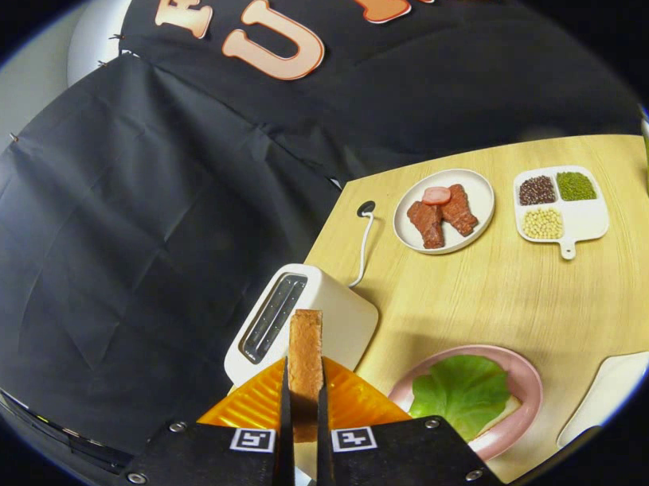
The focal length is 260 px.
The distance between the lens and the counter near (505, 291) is 28.9 cm.
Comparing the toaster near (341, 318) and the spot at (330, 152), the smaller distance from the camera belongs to the toaster near (341, 318).
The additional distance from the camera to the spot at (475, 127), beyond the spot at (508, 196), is 17.1 cm.
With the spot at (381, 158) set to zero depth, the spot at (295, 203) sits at 16.1 cm.
